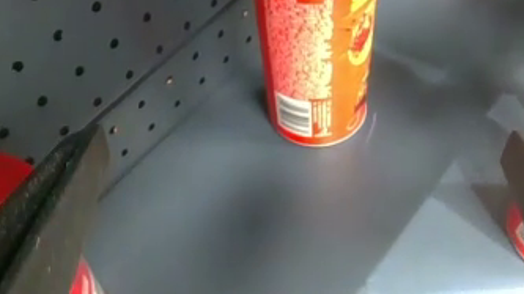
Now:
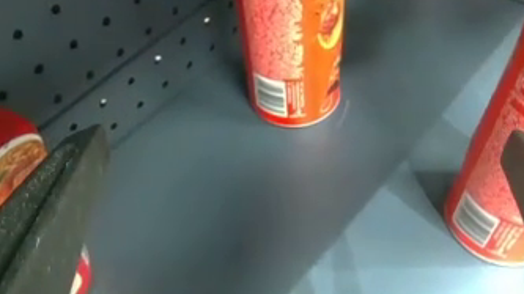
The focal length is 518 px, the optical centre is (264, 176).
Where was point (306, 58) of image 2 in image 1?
[334, 77]
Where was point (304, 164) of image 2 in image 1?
[333, 189]
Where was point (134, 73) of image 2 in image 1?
[144, 95]
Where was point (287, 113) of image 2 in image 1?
[312, 133]
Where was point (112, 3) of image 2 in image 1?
[120, 24]
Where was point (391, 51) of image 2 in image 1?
[418, 58]
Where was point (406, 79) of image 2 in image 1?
[437, 89]
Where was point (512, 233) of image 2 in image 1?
out of view
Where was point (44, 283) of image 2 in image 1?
on the gripper
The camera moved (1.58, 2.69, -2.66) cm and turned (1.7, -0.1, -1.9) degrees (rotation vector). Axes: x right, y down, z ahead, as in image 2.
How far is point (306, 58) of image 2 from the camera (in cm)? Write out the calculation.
Same point in image 1: (334, 77)
Lens distortion: small
With the camera's turn undone = (334, 77) rotated by (-1.7, 0.1, 1.9) degrees = (338, 95)
Parallax in y = 95 - 58 = 37 px
Pixels from centre = 95 - 176 = -81 px
Depth = (focal length * move down - pixels from centre * move ahead) / parallax = (518 * 2.69 - (-81) * (-2.66)) / 37 = (1393.42 - 215.46) / 37 = 1177.96 / 37 = 31.8 cm
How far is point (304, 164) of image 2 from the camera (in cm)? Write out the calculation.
Same point in image 1: (333, 189)
Lens distortion: small
With the camera's turn undone = (333, 189) rotated by (-1.7, 0.1, 1.9) degrees = (333, 207)
Parallax in y = 207 - 164 = 43 px
Pixels from centre = 207 - 176 = 31 px
Depth = (focal length * move down - pixels from centre * move ahead) / parallax = (518 * 2.69 - 31 * (-2.66)) / 43 = (1393.42 - (-82.46)) / 43 = 1475.88 / 43 = 34.3 cm
